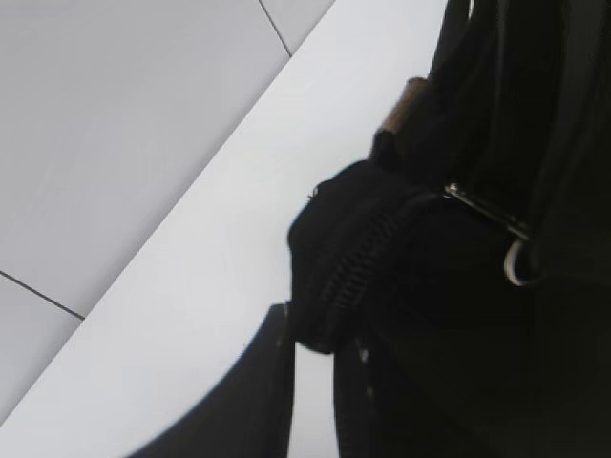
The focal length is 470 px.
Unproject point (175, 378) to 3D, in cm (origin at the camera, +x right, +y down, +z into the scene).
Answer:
(-10.3, 12.5, 36.3)

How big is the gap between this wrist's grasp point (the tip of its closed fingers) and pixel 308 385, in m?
0.210

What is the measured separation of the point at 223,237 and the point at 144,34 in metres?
0.206

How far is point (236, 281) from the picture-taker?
395mm

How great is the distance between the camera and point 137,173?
1.615ft

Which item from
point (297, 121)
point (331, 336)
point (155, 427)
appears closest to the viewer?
point (331, 336)

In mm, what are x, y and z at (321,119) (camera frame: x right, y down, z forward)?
(13, -97, 474)

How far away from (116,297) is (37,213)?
0.344 ft

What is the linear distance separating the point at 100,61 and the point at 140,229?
17.3cm

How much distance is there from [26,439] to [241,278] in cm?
23.3

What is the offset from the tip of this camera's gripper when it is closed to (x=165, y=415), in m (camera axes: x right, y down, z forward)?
(-0.108, 0.116, 0.230)

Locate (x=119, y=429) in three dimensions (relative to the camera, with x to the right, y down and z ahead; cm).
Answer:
(-14.4, 16.4, 36.2)

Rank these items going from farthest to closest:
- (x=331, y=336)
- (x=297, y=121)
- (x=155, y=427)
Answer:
(x=297, y=121) → (x=155, y=427) → (x=331, y=336)

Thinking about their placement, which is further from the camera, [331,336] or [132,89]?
[132,89]

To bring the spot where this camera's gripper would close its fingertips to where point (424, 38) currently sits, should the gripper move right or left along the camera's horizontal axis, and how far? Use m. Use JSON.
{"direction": "right", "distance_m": 0.112}

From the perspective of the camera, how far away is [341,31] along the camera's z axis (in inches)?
21.38

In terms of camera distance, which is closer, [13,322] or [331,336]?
[331,336]

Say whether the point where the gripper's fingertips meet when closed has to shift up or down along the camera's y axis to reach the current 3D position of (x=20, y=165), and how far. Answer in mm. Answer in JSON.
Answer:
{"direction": "up", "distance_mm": 76}

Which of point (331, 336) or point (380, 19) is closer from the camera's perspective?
point (331, 336)

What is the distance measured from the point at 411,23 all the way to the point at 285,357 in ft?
1.540

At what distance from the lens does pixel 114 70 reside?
44.2 cm

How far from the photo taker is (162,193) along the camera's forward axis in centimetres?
51.6

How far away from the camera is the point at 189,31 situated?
483 millimetres

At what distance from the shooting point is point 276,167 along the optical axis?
46.4 centimetres

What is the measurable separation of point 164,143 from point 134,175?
1.86 inches

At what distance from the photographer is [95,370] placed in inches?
16.15

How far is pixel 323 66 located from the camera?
20.62 inches
